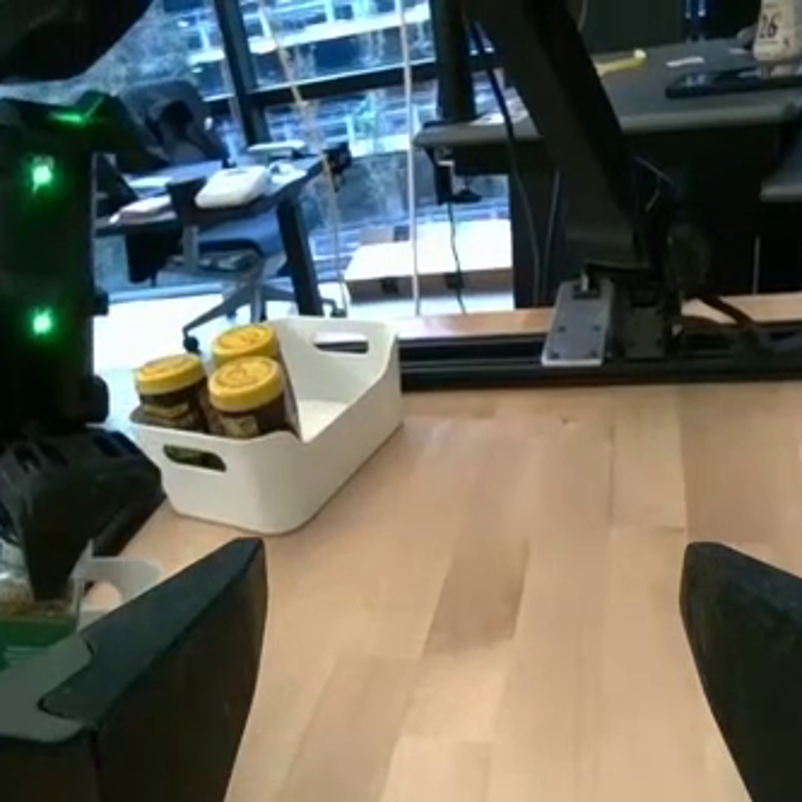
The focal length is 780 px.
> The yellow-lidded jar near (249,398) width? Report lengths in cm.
4.6 centimeters or so.
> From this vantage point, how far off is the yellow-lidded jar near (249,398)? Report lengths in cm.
49.9 centimeters or so.
